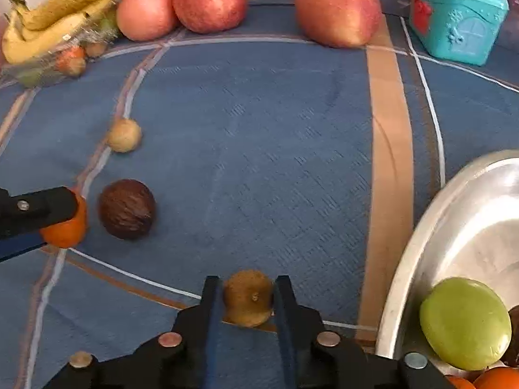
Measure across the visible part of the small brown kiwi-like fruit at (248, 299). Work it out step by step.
True size ≈ 2.6 cm
Opposite edges: (248, 269), (248, 328)
Apparent size = 328 - 269 = 59 px
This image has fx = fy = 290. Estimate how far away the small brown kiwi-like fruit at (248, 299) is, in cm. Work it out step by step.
Distance from the camera = focal length * true size / apparent size = 290 * 2.6 / 59 = 12.8 cm
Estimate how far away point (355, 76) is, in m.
0.189
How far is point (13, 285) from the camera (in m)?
0.169
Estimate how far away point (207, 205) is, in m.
0.167
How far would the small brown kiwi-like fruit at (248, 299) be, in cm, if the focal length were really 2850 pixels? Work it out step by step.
Distance from the camera = focal length * true size / apparent size = 2850 * 2.6 / 59 = 125.6 cm
